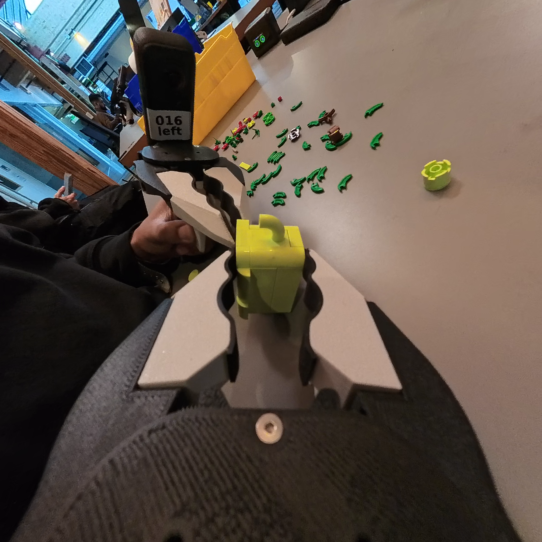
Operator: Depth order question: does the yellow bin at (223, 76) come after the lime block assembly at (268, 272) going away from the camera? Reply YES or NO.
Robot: YES.
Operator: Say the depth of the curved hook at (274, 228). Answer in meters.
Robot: About 0.128 m.
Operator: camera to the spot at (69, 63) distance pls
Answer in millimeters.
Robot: About 4599 mm.
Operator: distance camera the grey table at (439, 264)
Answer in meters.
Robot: About 0.137 m.
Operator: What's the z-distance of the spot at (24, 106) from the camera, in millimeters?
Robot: About 4313 mm.
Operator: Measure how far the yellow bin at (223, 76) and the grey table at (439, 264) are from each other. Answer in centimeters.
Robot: About 59.4 cm.
